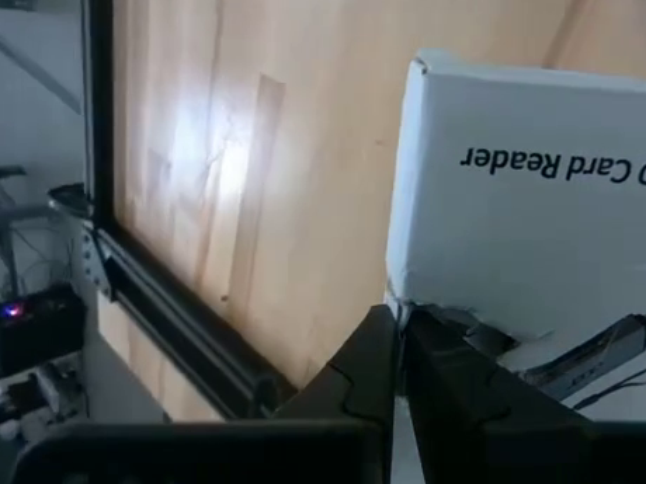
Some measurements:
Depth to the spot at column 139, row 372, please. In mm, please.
From the viewpoint of this photo, the spot at column 139, row 372 is 530 millimetres away.
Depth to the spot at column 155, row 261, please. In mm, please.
From the viewpoint of this photo, the spot at column 155, row 261 is 432 millimetres away.
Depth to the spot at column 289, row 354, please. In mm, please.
From the viewpoint of this photo, the spot at column 289, row 354 is 335 millimetres away.
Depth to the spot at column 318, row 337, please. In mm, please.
From the viewpoint of this photo, the spot at column 318, row 337 is 310 millimetres away.
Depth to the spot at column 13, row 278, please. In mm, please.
From the viewpoint of this photo, the spot at column 13, row 278 is 3070 millimetres away.
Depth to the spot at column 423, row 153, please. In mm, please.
From the viewpoint of this photo, the spot at column 423, row 153 is 86 millimetres away.
